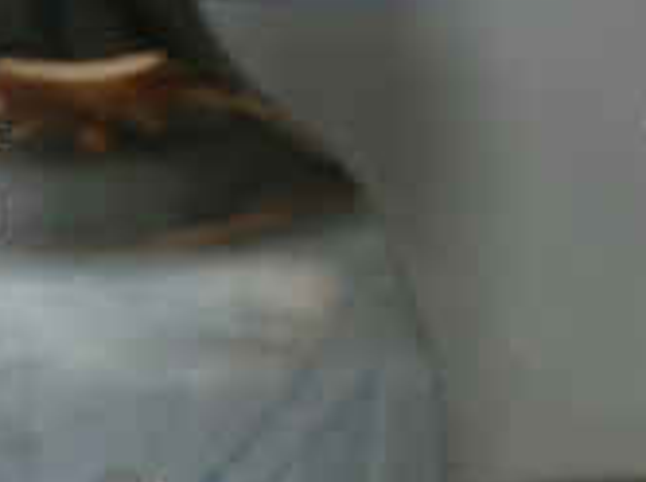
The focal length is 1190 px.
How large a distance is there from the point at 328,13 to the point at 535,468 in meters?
0.062

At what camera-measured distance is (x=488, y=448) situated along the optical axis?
0.480ft

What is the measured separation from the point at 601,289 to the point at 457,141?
0.086 ft

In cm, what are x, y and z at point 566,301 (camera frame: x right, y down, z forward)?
(2.9, 0.7, 14.2)

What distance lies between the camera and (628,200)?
0.455 feet

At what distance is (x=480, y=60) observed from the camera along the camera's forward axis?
131mm

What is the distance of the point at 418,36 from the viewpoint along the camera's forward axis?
0.129 m

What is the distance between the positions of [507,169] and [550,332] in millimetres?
21

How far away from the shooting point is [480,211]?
0.137 m

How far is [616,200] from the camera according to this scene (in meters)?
0.139

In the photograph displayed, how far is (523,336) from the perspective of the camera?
142 mm

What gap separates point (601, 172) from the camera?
0.450 feet

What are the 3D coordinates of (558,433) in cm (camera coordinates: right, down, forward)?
(2.9, 2.4, 14.7)

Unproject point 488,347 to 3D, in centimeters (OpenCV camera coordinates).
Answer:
(2.0, 1.3, 14.2)

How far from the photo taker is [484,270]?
0.139 meters
